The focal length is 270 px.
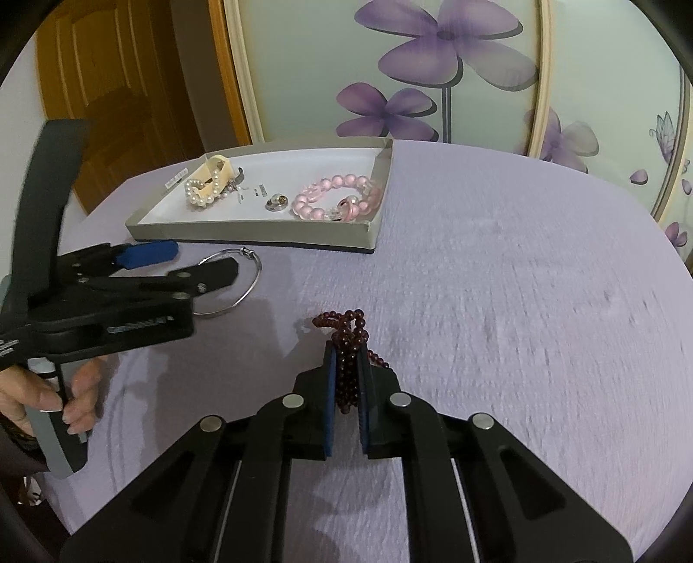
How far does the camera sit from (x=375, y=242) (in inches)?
7.50

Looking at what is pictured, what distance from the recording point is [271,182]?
0.960ft

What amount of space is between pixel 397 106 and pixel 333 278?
24.71 inches

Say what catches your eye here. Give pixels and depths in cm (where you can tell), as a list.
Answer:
- tray [251, 231]: 20.0 cm
- bangle [255, 281]

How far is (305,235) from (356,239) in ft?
0.127

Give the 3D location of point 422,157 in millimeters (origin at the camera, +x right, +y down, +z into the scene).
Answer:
(100, -160, 311)

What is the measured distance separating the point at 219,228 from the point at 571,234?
0.334 metres

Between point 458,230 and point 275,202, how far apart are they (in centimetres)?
16.9

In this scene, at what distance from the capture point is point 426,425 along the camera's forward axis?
0.214ft

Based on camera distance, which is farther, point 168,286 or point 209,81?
point 209,81

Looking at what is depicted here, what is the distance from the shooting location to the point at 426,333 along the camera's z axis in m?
0.147

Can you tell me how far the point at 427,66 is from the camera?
48.1 cm

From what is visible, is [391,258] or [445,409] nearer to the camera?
[445,409]

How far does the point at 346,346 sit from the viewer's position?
123 mm

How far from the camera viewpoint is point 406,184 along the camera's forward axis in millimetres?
263

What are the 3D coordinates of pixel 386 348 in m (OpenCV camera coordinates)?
(0.023, 0.037, 0.143)

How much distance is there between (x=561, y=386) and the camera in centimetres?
10.9

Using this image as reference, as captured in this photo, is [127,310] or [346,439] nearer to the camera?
[127,310]
